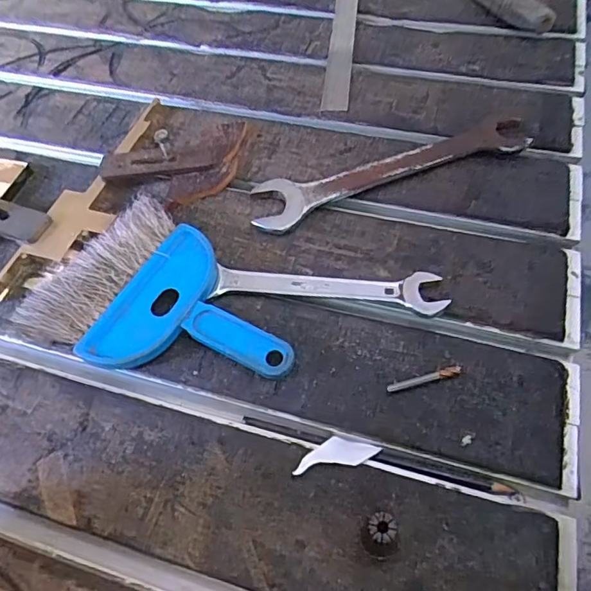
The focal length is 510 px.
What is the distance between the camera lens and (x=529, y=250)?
390 mm

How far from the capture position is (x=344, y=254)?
39.6 cm

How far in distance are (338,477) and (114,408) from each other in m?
0.152

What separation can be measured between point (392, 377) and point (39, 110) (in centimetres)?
45.3

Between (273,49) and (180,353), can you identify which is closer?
(180,353)

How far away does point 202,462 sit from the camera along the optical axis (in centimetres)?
31.0

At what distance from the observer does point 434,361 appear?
1.108 feet

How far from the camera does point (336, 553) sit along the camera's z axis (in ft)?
0.910

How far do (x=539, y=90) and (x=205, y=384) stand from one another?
16.83 inches

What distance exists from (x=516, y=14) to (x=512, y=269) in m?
0.345

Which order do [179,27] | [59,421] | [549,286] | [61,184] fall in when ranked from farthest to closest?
[179,27], [61,184], [549,286], [59,421]

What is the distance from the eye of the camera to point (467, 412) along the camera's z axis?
318mm

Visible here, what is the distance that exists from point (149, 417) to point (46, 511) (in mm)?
77

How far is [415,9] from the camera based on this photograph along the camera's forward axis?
61.1 centimetres

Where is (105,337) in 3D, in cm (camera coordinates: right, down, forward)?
(-13.1, 2.9, 35.3)

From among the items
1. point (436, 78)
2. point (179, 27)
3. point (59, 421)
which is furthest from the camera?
point (179, 27)

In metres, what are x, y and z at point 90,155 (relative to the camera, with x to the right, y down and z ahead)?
(-0.195, -0.134, 0.487)

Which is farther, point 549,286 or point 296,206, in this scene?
point 296,206

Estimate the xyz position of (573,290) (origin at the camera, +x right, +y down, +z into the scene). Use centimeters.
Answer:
(20.1, -0.4, 37.1)

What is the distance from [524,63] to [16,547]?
598mm

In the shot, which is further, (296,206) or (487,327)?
(296,206)

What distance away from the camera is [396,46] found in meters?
0.561

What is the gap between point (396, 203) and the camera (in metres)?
0.430
